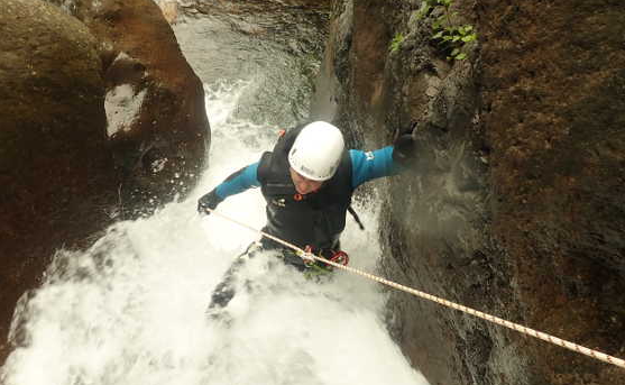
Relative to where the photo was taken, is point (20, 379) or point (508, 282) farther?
point (20, 379)

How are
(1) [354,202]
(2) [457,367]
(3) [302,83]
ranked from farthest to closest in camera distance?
(3) [302,83] → (1) [354,202] → (2) [457,367]

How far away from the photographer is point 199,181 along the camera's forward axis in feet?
19.7

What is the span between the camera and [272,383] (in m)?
3.70

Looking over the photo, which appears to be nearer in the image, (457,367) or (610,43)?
(610,43)

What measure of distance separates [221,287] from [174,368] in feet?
2.97

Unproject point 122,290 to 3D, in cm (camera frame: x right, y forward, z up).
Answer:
(-216, 450, -111)

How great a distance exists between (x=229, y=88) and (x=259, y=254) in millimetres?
4937

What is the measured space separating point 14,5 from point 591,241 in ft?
15.7

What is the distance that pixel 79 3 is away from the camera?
4762mm

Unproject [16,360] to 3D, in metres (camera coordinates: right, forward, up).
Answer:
(-2.76, 3.66, -1.57)

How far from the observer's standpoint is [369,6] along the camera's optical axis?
14.3ft

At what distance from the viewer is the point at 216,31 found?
9.59 meters

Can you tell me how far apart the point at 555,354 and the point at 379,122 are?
257cm

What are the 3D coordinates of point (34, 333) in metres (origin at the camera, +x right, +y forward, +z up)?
(-2.71, 3.83, -1.37)

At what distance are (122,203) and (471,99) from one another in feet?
13.7

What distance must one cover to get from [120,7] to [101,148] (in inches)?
78.3

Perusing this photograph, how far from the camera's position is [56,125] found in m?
3.66

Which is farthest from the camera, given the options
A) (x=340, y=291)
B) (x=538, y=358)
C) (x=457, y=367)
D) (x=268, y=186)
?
(x=340, y=291)

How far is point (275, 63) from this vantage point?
8.74 metres

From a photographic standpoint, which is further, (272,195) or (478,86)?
(272,195)

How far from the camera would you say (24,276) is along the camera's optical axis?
12.4 feet

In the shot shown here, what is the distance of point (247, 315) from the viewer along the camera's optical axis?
14.0 feet
